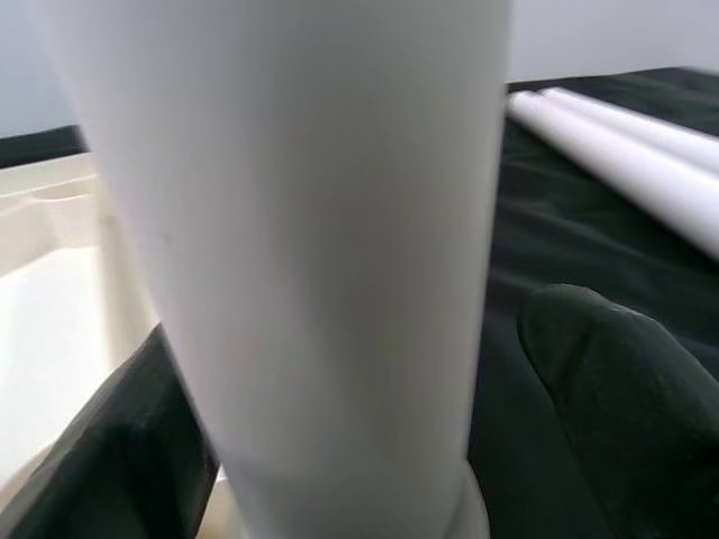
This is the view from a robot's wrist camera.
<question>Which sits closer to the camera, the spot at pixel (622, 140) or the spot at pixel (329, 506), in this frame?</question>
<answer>The spot at pixel (329, 506).</answer>
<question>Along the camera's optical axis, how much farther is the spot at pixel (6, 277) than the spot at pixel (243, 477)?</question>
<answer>~220 mm.</answer>
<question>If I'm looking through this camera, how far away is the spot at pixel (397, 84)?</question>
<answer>~53 mm.</answer>
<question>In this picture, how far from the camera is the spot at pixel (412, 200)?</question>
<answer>~62 mm.</answer>
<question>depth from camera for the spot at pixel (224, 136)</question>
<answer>~50 mm.</answer>
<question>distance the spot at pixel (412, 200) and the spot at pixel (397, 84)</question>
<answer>~15 mm.</answer>
